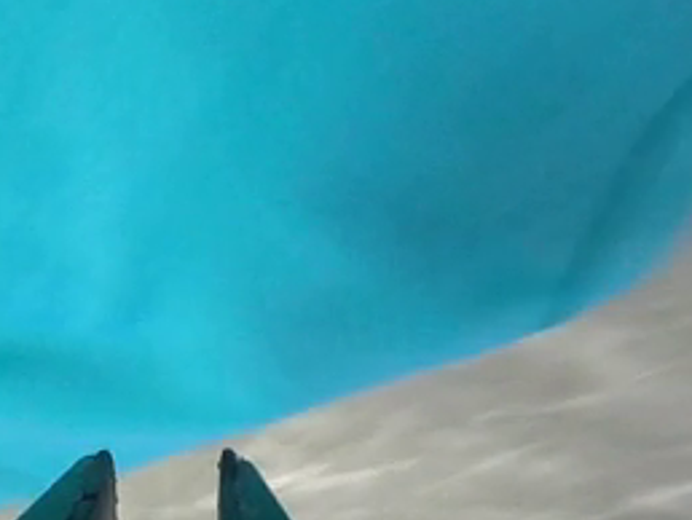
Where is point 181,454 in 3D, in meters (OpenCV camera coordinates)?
(-0.039, 0.047, 0.248)

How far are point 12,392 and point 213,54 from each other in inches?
4.08

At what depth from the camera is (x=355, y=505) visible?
26.5cm

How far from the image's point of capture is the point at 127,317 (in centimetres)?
21.0

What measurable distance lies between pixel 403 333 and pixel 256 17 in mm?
79

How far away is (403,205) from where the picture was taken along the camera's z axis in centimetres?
18.9

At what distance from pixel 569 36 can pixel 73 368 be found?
122 millimetres

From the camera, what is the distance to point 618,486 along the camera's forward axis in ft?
0.843

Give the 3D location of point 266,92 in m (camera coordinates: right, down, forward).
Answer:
(-0.013, -0.026, 0.170)

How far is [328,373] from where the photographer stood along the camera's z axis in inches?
8.83

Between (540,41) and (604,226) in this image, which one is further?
(604,226)

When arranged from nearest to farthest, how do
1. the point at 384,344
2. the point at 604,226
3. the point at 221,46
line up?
the point at 221,46
the point at 604,226
the point at 384,344

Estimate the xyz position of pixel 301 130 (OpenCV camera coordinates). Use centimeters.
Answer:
(-0.8, -2.1, 17.6)

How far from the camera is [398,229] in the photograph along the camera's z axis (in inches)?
7.60

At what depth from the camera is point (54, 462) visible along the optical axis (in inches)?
9.82

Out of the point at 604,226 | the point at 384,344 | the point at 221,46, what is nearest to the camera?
the point at 221,46

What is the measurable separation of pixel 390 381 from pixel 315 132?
0.070 m

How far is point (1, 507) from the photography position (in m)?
0.267

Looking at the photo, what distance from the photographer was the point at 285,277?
0.662 ft

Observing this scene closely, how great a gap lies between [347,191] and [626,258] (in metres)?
0.053

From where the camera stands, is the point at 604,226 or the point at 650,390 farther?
the point at 650,390

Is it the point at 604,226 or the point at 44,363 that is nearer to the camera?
the point at 604,226

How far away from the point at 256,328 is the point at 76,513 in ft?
0.316
